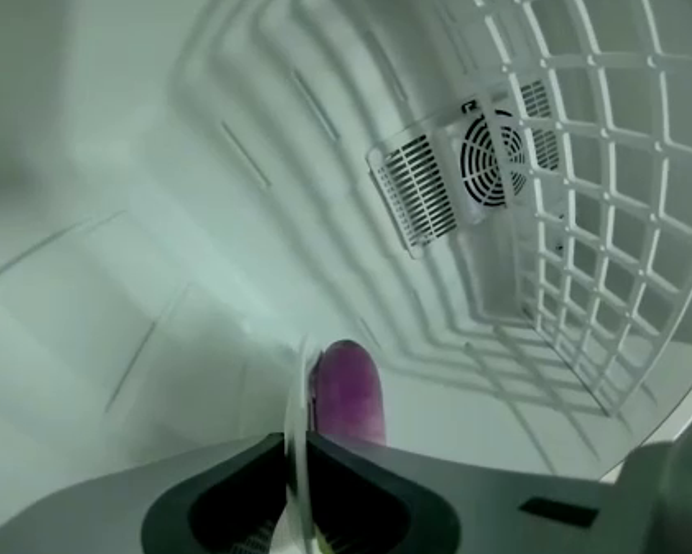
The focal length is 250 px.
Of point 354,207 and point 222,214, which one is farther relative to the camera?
point 354,207

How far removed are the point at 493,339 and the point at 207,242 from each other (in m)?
0.307

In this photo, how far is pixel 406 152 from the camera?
19.0cm

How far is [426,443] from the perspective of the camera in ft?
0.710

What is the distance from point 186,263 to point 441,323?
26.5cm

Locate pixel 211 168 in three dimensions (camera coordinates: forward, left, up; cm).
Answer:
(15.5, 9.1, 8.1)

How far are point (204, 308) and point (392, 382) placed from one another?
231mm

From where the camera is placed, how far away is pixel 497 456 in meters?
0.180

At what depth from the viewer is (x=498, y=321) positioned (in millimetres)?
280

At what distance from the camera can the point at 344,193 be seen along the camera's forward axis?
193mm

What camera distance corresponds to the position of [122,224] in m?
0.113

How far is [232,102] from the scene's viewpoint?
141mm

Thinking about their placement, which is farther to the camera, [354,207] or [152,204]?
[354,207]

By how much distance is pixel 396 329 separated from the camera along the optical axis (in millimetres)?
272

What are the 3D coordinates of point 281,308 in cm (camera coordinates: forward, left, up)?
(22.1, 5.8, -2.8)

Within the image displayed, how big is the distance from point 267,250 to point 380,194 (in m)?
0.101

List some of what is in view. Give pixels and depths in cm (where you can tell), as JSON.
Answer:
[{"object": "plate", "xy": [296, 388]}, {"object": "fan vent", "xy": [467, 165], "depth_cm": 19.5}, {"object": "eggplant", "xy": [349, 392]}]
